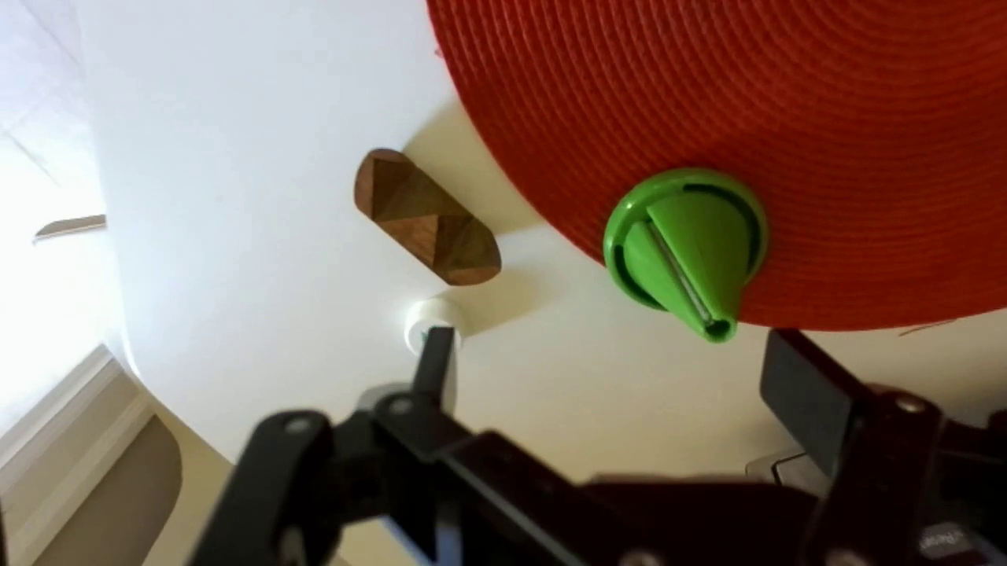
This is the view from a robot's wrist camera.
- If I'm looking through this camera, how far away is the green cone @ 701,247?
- ~21.9 cm
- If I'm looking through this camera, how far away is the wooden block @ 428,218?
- ~24.3 cm
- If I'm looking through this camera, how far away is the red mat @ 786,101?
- ~23.0 cm
